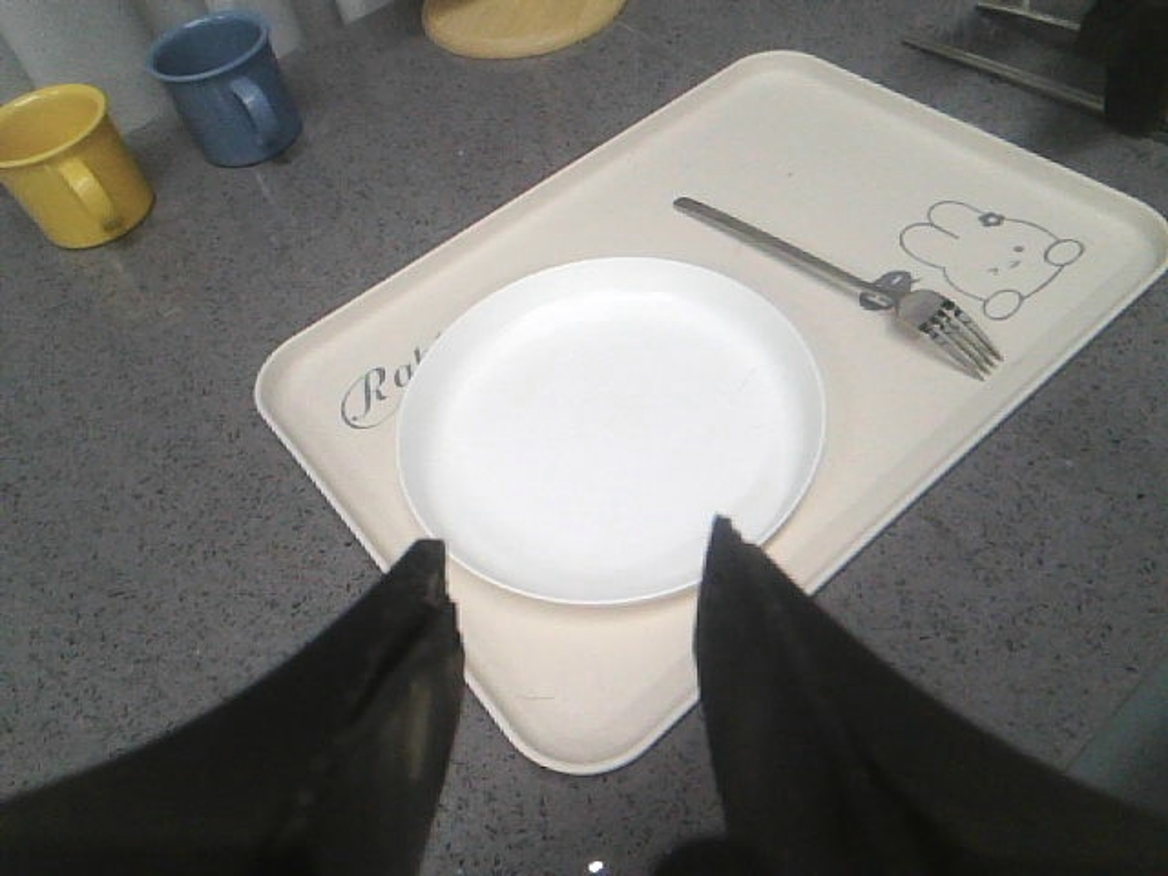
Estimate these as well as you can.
is the tray at pixel <785, 141> down or up from the fork at pixel <926, 311> in the photo? select one
1: up
2: down
1: up
Horizontal position check: is the plate at pixel <614, 402> right or left of the fork at pixel <926, 311> in the image?
1: right
2: left
2: left
To place the tray at pixel <785, 141> at the plate at pixel <614, 402>, would a person move it down or up in the picture?
1: down
2: up
1: down
I'm curious, is the plate at pixel <614, 402> wider than 400 millimetres?
1: No
2: Yes
1: No
With the gripper camera fixed, should the tray at pixel <785, 141> be shifted right or left to centre it horizontally?
1: left
2: right
1: left
